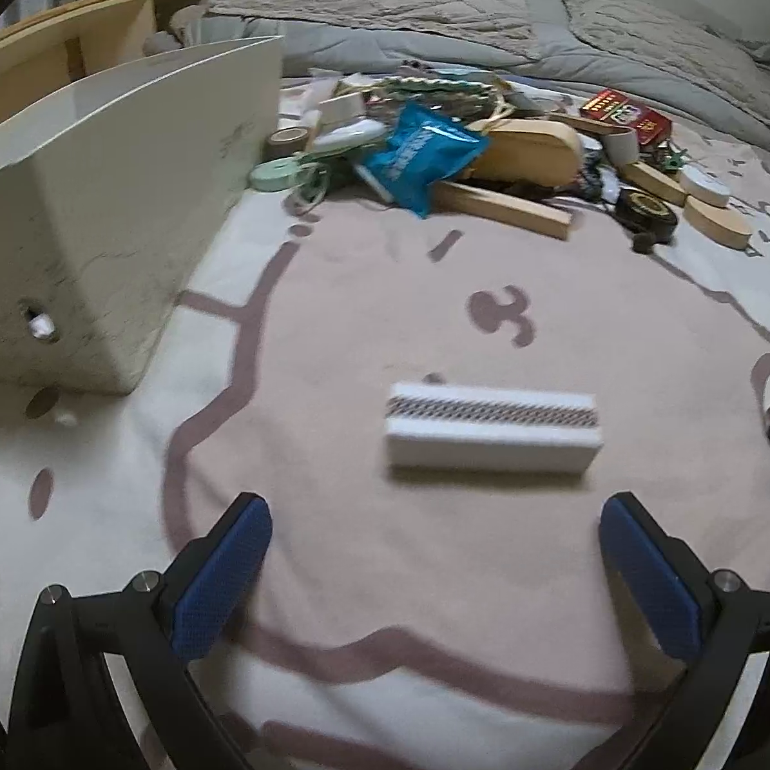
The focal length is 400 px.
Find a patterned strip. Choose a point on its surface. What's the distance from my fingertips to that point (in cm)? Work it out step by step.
Where the fingertips would meet: pixel (432, 487), depth ≈ 13.1 cm
Patterned strip: pixel (492, 412), depth ≈ 11.7 cm
Ahead = object depth - fingertip depth = 11.7 - 13.1 = -1.4 cm
Right of the fingertips ≈ 1.8 cm
Down from the fingertips ≈ -2.6 cm
Total distance = √(ahead² + right² + down²) = √((-1.4)² + 1.8² + (-2.6)²) = 3.5 cm
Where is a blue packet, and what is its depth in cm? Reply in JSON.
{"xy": [424, 156], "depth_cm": 20.5}
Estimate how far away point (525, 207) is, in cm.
21.3
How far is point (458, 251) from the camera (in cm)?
19.6
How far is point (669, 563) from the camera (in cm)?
7.1
